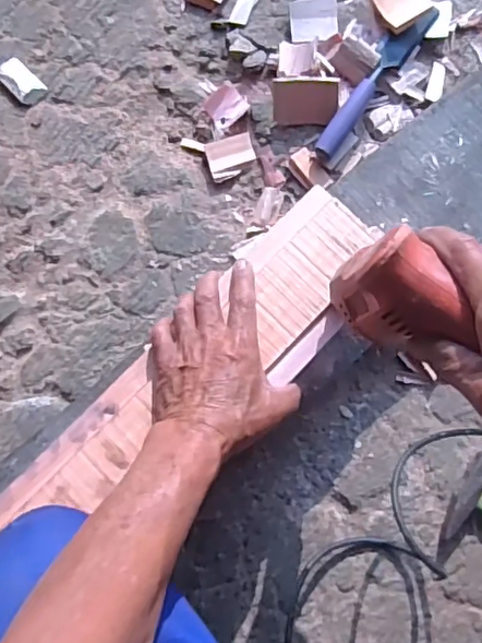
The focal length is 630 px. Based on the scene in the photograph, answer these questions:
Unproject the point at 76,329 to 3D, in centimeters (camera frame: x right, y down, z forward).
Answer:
(-17.5, 0.6, 70.2)

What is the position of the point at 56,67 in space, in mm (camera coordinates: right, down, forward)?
(-219, -302, 738)

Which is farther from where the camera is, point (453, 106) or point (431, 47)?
point (431, 47)

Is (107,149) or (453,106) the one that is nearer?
(453,106)

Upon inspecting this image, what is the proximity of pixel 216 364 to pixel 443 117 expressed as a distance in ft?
1.205

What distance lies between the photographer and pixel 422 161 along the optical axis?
0.635 meters

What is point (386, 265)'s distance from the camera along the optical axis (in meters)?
0.353

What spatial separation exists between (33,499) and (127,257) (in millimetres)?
265

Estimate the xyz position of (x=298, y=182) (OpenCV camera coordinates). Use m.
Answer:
(0.065, -0.159, 0.702)

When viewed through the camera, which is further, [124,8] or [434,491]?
[124,8]

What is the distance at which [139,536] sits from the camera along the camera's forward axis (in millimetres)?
406

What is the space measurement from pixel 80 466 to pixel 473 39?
0.641 meters

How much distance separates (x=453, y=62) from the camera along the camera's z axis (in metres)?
0.710

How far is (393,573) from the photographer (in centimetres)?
65.1

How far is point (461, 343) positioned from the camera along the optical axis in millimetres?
347

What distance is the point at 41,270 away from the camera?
715 millimetres

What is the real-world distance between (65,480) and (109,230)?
0.279 meters

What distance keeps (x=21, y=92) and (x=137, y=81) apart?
0.134 metres

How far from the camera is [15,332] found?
0.706 metres

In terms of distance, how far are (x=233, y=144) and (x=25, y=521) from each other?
0.447m

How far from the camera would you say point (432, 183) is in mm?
631
